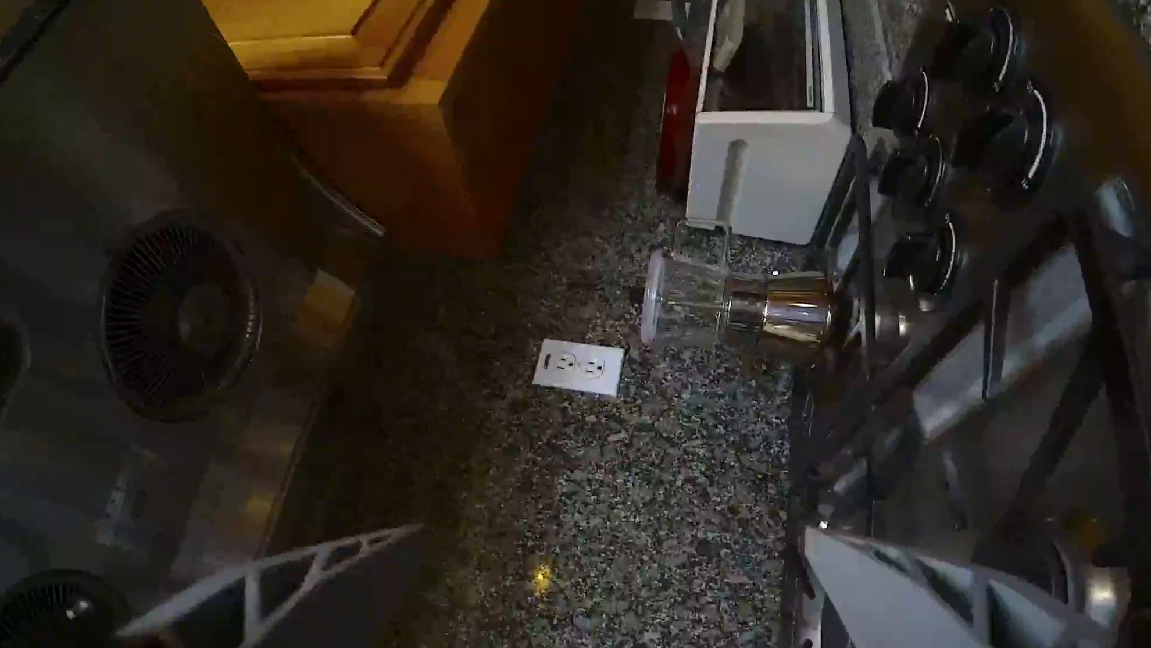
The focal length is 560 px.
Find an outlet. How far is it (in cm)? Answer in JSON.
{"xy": [564, 366], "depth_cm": 75.6}
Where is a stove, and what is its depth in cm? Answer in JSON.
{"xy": [1045, 445], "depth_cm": 20.3}
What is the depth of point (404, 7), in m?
0.635
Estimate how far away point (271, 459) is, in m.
0.649
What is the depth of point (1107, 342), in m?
0.169
